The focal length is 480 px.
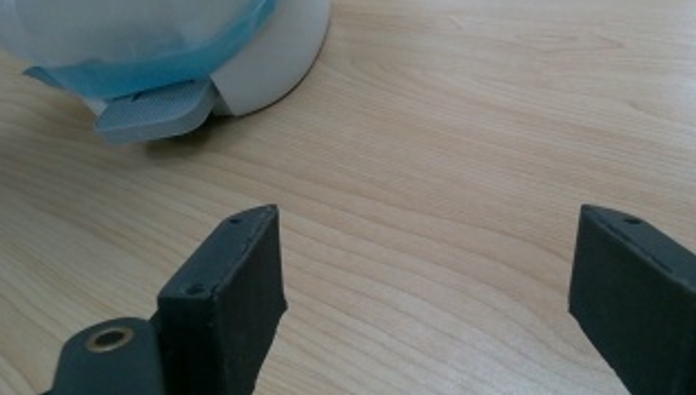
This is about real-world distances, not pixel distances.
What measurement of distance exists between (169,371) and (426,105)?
0.731ft

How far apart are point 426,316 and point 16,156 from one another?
0.319m

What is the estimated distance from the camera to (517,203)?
0.672ft

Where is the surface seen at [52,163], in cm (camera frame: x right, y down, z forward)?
(-19.4, -2.2, 33.2)

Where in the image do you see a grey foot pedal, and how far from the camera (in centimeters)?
[154, 114], 27.8 centimeters

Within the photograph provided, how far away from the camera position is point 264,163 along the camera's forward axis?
10.67 inches

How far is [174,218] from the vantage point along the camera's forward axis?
259 mm

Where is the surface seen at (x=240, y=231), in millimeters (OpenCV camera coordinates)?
(-20, 6, 91)

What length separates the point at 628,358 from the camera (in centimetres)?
8.0

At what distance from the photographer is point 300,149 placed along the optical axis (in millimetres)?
271

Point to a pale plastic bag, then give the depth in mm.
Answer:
(116, 12), 240 mm

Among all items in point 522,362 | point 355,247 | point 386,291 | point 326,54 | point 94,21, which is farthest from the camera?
point 326,54

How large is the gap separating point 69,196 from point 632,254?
30.7 cm

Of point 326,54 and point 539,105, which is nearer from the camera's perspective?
point 539,105

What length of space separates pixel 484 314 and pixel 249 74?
0.194 metres

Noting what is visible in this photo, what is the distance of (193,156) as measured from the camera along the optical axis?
29.3 cm

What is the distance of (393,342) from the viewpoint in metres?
0.177

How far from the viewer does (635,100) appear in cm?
22.6

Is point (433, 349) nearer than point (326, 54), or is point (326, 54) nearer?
point (433, 349)
